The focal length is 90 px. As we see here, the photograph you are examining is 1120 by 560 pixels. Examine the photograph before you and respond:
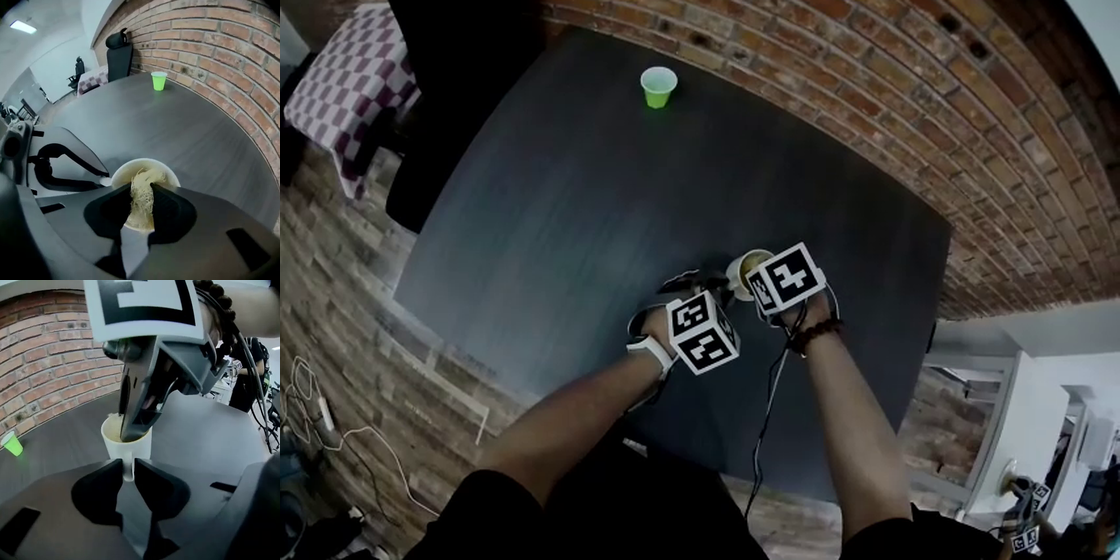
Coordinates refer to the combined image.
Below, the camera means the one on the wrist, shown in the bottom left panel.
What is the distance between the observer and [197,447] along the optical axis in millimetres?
207

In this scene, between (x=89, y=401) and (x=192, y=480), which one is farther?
(x=89, y=401)

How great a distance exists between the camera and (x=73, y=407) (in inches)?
16.21

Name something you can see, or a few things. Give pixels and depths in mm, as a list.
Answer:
- white cup [116,448]: 110 mm

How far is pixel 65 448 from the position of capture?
197 mm

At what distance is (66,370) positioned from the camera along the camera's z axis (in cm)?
31.5

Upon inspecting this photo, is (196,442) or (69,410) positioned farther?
(69,410)

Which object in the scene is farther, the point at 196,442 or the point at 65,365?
the point at 65,365

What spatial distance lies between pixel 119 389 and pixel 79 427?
17.68 inches

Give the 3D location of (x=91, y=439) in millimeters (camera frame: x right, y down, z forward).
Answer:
(-145, 59, 236)

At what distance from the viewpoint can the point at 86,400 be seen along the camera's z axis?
461 mm

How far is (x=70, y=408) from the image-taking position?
0.40 m

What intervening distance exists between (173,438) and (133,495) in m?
0.17

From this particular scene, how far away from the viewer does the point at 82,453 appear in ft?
0.62

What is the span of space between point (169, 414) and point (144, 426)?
25.2 cm

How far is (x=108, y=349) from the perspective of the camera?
9.2cm

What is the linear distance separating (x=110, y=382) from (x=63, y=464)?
549mm

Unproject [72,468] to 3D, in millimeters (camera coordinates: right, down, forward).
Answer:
(-155, 118, 153)
